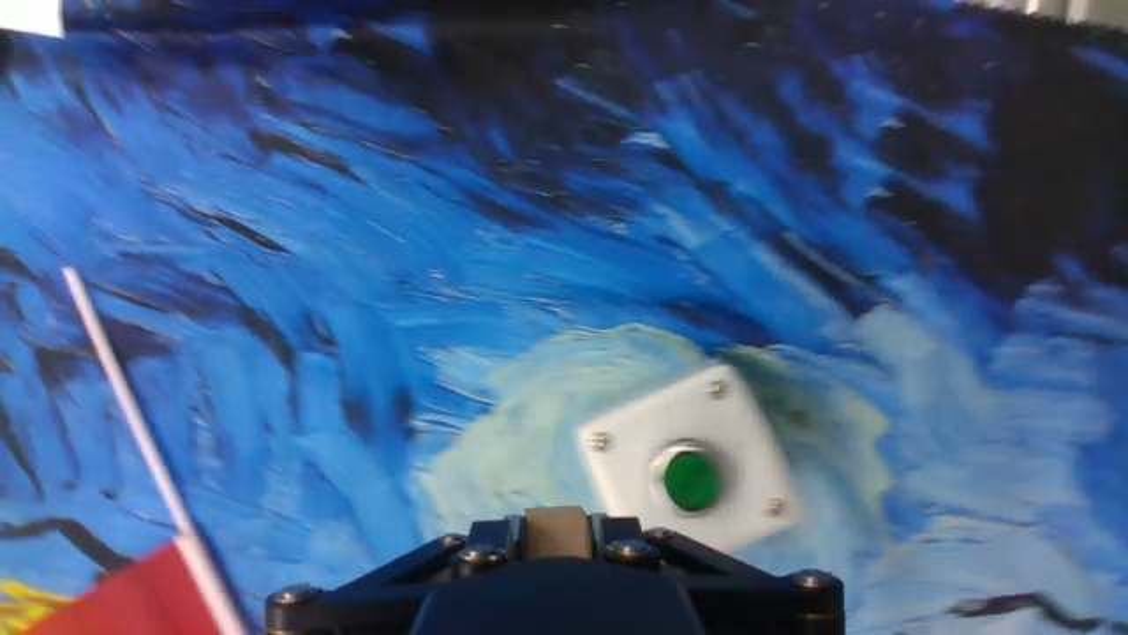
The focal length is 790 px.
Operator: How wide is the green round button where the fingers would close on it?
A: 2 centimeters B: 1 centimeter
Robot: A
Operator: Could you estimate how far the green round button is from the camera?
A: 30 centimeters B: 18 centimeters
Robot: A
